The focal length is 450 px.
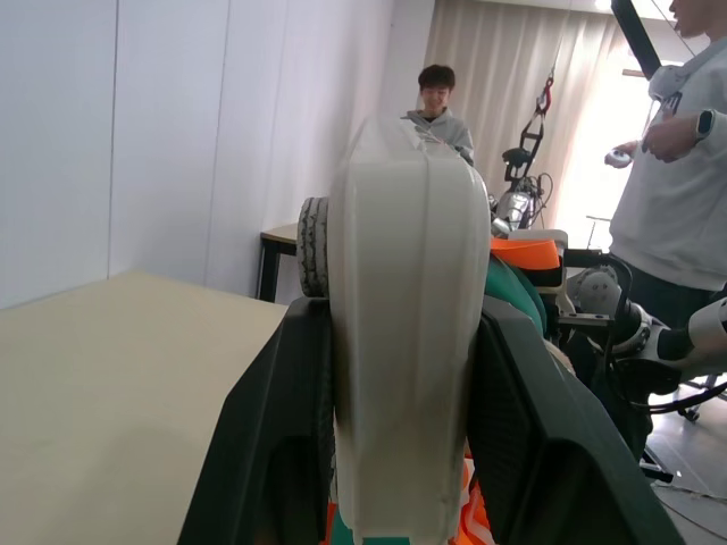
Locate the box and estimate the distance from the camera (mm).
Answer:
(403, 341), 74 mm

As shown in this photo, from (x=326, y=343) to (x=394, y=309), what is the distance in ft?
0.040

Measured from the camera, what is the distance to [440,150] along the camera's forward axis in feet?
0.259

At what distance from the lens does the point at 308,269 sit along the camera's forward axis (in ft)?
0.292

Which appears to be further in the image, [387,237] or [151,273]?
[151,273]

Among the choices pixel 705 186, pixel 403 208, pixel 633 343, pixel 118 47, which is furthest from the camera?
pixel 705 186

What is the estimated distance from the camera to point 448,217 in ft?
0.230

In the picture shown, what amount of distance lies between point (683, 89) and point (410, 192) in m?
1.343

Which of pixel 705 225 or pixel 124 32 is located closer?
pixel 124 32

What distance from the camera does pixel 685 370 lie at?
0.423 metres

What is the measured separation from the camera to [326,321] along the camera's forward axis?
0.078 metres

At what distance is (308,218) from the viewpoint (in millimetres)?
91

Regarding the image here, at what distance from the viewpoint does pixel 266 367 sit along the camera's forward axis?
0.068 m

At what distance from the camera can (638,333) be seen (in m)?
0.403

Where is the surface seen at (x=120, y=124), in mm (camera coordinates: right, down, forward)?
(-415, -257, 758)

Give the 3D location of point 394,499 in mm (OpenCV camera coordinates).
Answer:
(6, 46, 90)
